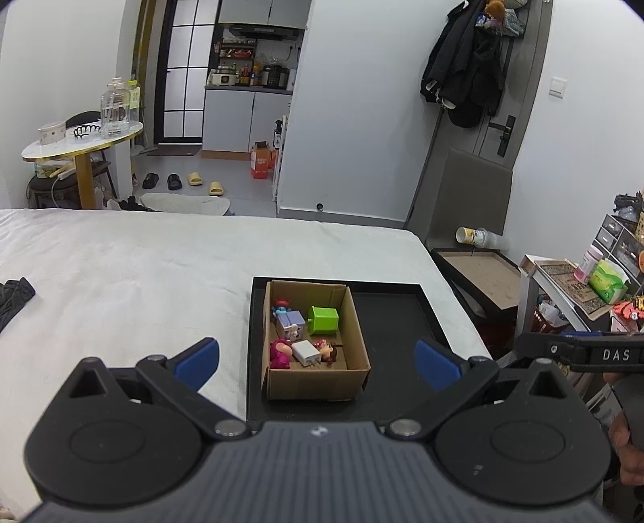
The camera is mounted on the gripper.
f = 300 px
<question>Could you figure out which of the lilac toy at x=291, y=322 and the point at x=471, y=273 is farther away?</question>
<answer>Looks like the point at x=471, y=273.</answer>
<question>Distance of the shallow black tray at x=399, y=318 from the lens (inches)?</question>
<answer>I'd estimate 27.5 in.</answer>
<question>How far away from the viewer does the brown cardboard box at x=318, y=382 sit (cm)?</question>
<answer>43.7 cm or so.</answer>
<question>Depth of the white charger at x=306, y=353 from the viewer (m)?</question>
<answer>That's 0.527 m.</answer>
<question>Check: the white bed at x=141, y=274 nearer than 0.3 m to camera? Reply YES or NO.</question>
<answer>NO.</answer>
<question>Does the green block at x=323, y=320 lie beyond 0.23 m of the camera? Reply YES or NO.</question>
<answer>YES.</answer>
